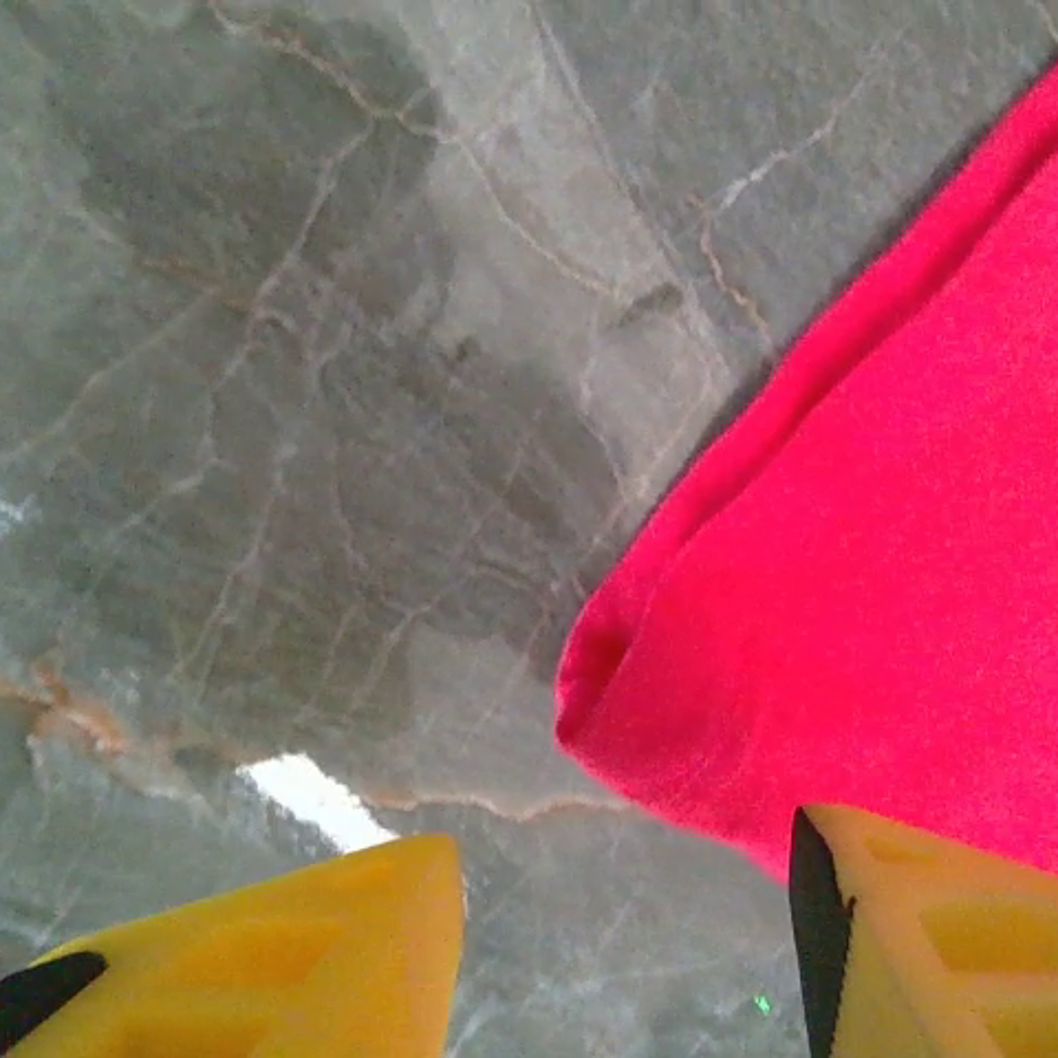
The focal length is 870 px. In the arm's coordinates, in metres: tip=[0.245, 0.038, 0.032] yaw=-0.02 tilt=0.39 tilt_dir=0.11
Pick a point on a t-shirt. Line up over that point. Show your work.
T-shirt: pixel (1021, 508)
Spot straight below the gripper: (557, 730)
Offset right in the picture ≈ 0.070 m
Offset up in the picture ≈ 0.021 m
Picture right, in the arm's axes = (cos(yaw), sin(yaw)) = (cos(-0.02), sin(-0.02)) = (1.000, -0.020)
Picture up, in the arm's axes = (-sin(yaw), cos(yaw)) = (0.020, 1.000)
Move = offset right × picture right + offset up × picture up = 0.070 × (1.000, -0.020) + 0.021 × (0.020, 1.000) = (0.070, 0.020) m
New position = tip + move = (0.245, 0.038) + (0.070, 0.020) = (0.315, 0.058) m
Distance to move = √(0.070² + 0.020²) = 0.073 m
Lined up before moving (within 0.02 m)? 0.073 ≥ 0.02, so no
